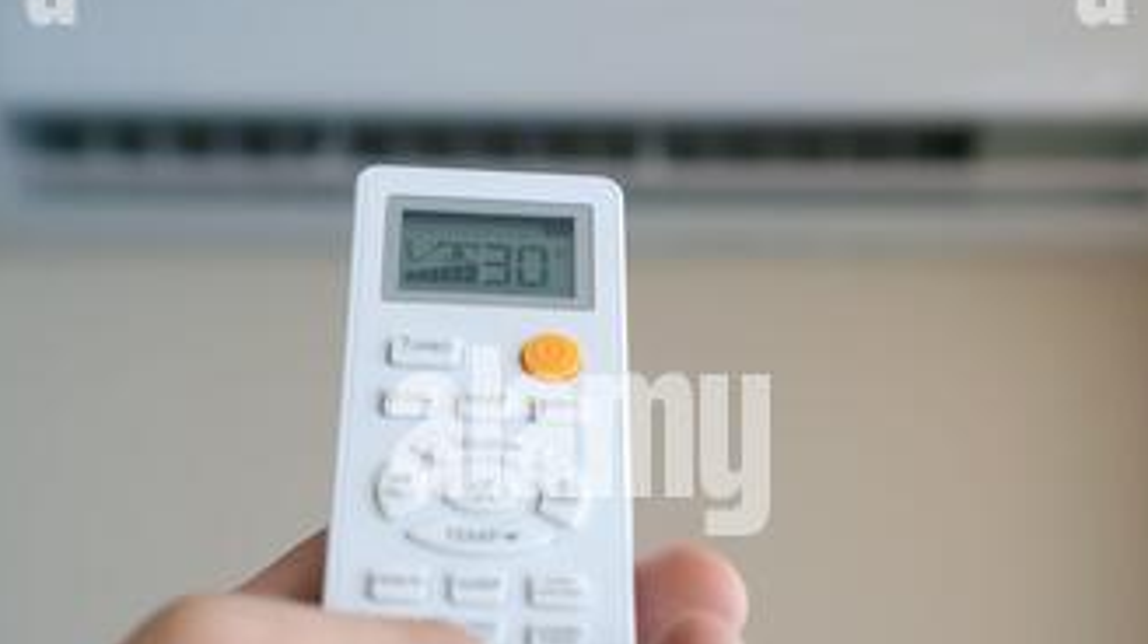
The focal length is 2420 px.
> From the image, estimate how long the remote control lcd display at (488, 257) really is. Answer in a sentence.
I make the remote control lcd display at (488, 257) about 3.4 cm.
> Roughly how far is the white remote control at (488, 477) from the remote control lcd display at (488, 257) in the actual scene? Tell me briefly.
Close to 5.2 cm.
